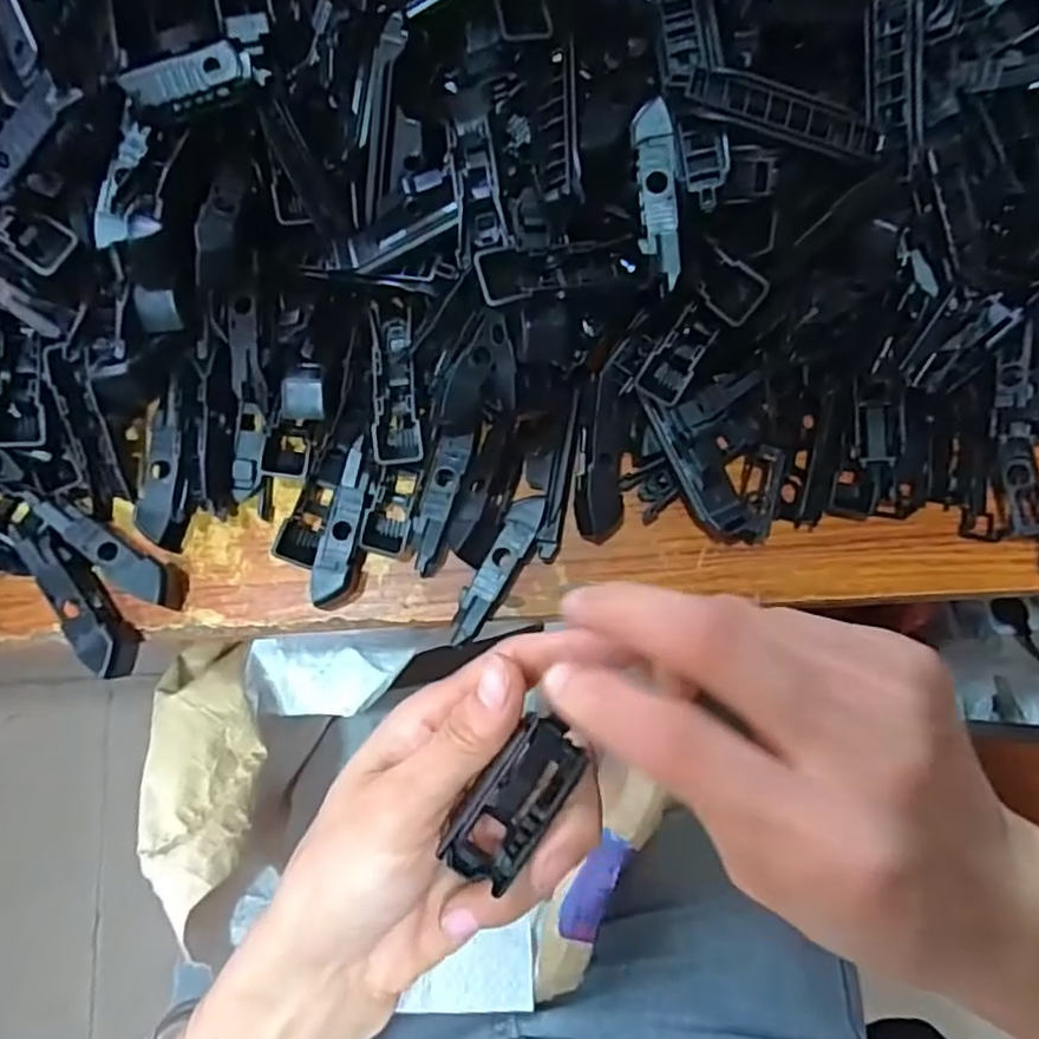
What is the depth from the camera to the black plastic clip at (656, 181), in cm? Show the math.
Edge pixels: (652, 99), (667, 289)
Actual size across the line of sight ≈ 6.7 cm
Size in the image = √((667 − 652)² + (289 − 99)²) = 191 px
Focal length ≈ 730 px
Distance = focal length × actual size / size in the image = 730 × 6.7 / 191 = 25.6 cm
